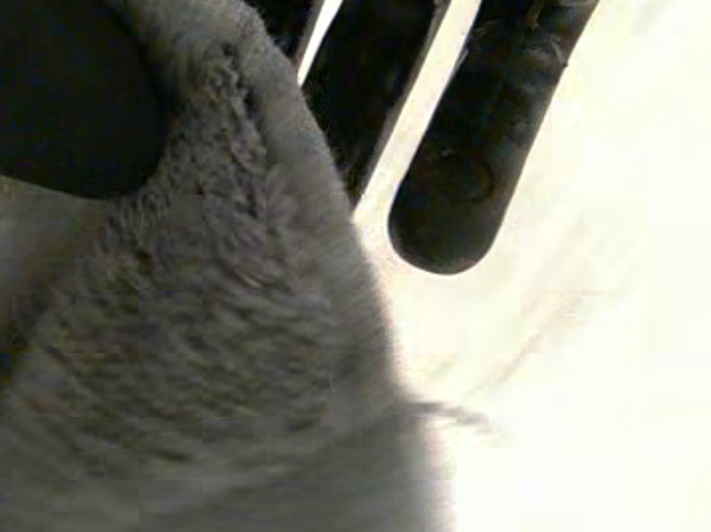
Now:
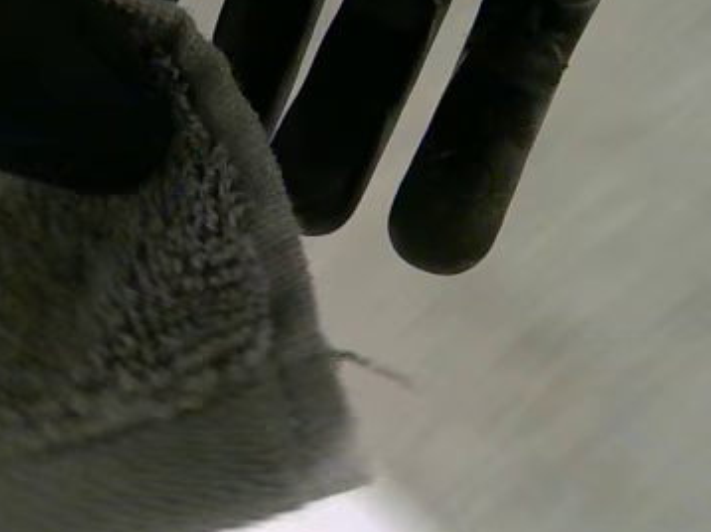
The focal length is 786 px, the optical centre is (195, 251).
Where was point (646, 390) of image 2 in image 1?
out of view
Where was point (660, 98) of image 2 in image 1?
out of view
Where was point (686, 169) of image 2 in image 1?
out of view
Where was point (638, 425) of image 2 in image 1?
out of view
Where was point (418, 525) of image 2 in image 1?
out of view
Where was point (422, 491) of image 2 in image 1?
out of view
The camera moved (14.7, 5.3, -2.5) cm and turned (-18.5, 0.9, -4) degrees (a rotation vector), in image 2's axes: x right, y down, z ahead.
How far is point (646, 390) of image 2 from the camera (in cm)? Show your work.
Match in image 1: out of view, so can't triangulate
Depth by eye ~ 49.0 cm
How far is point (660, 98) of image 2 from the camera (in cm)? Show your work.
Match in image 1: out of view, so can't triangulate
Depth by eye ~ 46.5 cm
